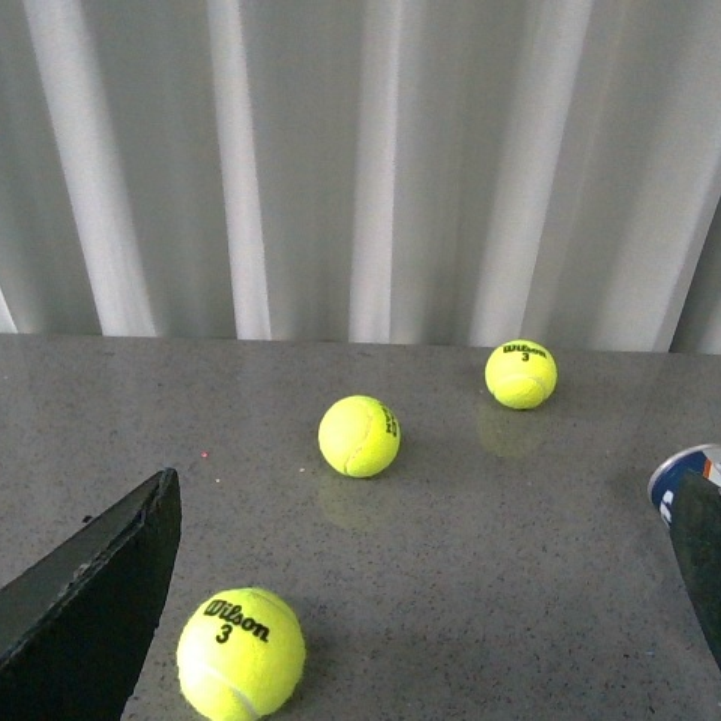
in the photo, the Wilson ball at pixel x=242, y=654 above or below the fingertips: below
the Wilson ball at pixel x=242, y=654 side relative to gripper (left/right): left
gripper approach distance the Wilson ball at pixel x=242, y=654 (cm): 11
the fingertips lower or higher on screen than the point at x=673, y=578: higher
